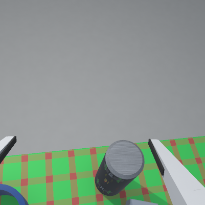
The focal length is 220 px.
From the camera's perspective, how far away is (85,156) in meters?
0.423

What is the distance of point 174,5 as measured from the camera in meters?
2.013

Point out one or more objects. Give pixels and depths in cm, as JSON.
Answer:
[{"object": "can", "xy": [119, 167], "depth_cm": 28.4}]

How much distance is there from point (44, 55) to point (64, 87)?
0.293 m

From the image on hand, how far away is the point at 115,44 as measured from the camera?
1648mm

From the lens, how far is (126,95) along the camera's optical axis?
4.655 ft

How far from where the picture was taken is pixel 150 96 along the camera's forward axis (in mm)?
1440

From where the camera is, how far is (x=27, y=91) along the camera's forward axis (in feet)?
4.370

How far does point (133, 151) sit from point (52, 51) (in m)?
1.352

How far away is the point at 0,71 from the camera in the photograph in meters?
1.382

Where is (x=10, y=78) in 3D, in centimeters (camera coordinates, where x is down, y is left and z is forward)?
(-15.0, 56.6, 136.6)

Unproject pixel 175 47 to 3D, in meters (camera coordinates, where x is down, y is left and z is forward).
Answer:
(-0.422, -0.560, 1.720)

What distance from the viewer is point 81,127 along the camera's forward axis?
49.45 inches
